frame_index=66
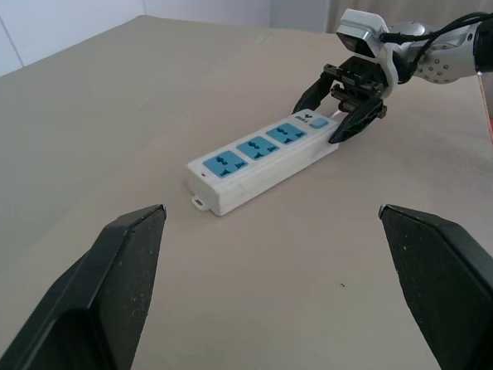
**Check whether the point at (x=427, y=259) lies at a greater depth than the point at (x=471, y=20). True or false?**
false

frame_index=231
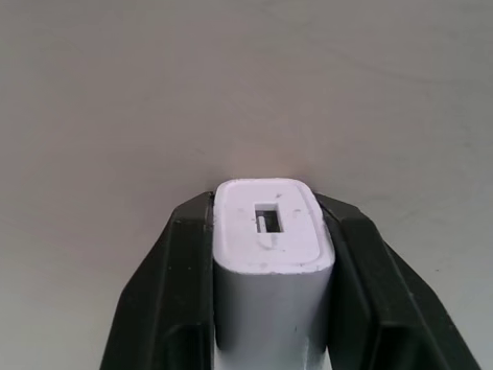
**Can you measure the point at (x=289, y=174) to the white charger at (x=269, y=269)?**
28 millimeters

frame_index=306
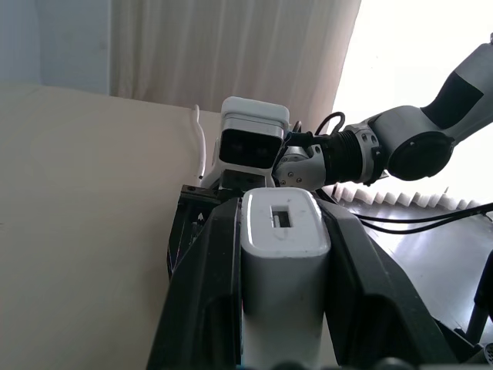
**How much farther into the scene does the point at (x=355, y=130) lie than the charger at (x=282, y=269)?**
249 millimeters

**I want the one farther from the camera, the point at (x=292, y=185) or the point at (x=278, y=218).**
the point at (x=292, y=185)

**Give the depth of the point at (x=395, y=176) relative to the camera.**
322 millimeters

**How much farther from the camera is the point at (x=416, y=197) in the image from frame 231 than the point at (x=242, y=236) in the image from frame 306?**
24 millimeters

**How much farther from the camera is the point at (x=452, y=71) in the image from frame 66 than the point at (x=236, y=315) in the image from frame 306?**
296 millimeters

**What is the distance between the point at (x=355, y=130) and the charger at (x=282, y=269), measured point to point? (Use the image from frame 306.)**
283 millimeters

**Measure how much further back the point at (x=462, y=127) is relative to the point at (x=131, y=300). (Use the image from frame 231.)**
28 millimeters

